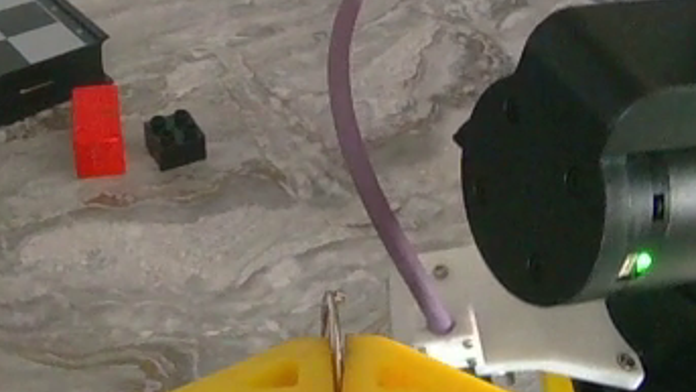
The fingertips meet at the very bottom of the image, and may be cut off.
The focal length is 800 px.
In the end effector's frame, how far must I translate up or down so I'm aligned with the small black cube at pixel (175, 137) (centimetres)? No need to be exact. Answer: Down 18 cm.
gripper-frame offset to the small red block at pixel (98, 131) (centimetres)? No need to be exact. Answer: Left 15 cm, down 17 cm, forward 37 cm.
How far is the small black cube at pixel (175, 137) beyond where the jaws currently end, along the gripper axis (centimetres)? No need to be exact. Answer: 38 cm.
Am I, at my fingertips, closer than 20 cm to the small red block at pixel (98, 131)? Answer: No.
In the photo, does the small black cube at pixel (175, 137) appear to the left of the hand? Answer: Yes.
